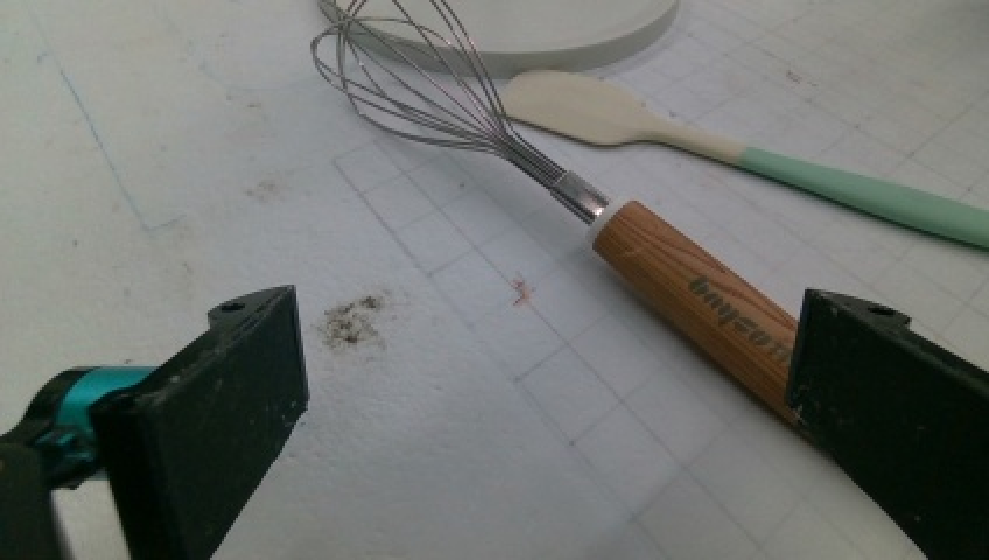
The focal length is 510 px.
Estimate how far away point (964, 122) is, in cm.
22.7
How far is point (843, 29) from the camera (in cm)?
27.2
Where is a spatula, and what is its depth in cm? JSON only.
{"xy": [572, 103], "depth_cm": 22.4}
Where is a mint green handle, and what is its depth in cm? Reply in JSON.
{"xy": [922, 211], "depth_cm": 18.5}
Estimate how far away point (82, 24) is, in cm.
25.7
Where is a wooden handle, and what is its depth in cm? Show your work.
Location: (740, 327)
Opposite edges: (686, 333), (735, 277)
Size in pixels = √((735 − 686)² + (333 − 277)²) = 74 px
Actual size ≈ 2.2 cm
Depth = focal length × actual size ÷ size in pixels = 510 × 2.2 ÷ 74 = 15.2 cm
